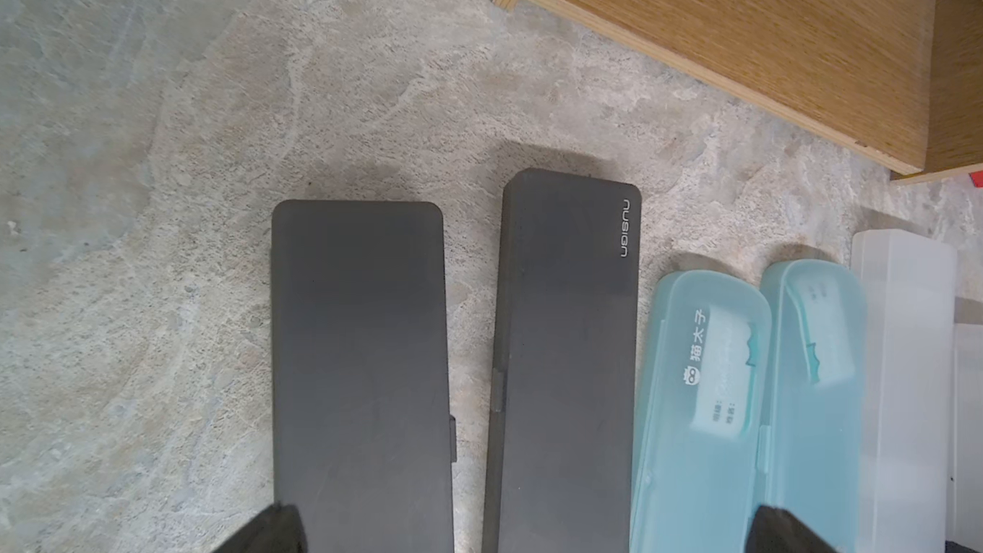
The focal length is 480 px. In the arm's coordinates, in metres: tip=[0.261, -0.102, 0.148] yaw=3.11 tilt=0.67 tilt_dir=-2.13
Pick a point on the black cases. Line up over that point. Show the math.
Black cases: at (364, 397)
Where the gripper would land: (427, 404)
Offset right in the image ~ -0.024 m
Offset up in the image ~ 0.004 m
Image right, in the arm's axes = (cos(yaw), sin(yaw)) = (cos(3.11), sin(3.11)) = (-1.000, 0.032)
Image up, in the arm's axes = (-sin(yaw), cos(yaw)) = (-0.032, -1.000)
Move = offset right * image right + offset up * image up = -0.024 * (-1.000, 0.032) + 0.004 * (-0.032, -1.000) = (0.024, -0.005) m
New position = tip + move = (0.261, -0.102) + (0.024, -0.005) = (0.285, -0.107) m
Length of the move = sqrt(0.024**2 + (-0.005)**2) = 0.025 m
Lined up to begin with (within 0.02 m)? 0.025 >= 0.02, so no
